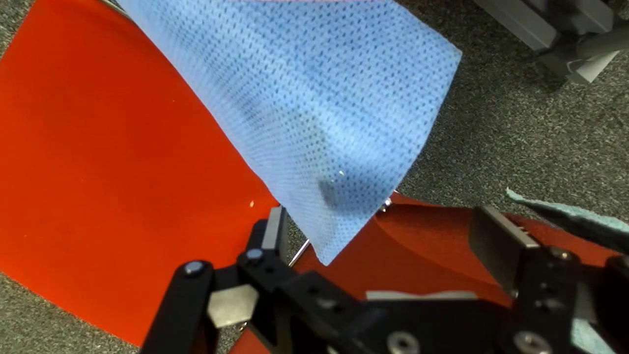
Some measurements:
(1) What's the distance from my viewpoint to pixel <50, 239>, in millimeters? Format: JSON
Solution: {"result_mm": 497}
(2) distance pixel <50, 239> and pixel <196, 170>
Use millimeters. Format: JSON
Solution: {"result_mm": 243}
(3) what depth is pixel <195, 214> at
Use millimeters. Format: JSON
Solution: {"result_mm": 487}
